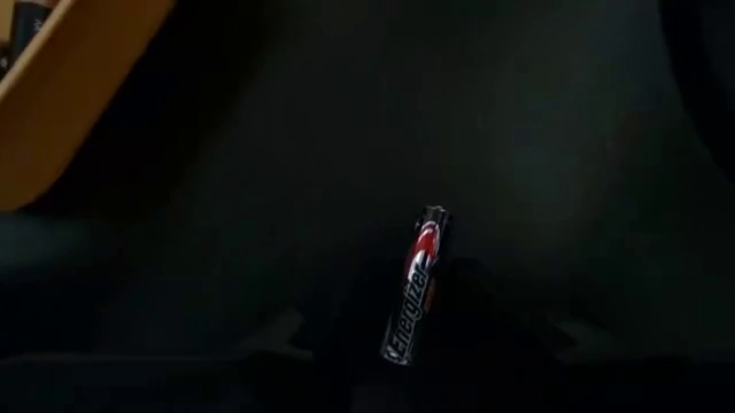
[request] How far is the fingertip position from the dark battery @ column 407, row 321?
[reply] 1.6 cm from the fingertips.
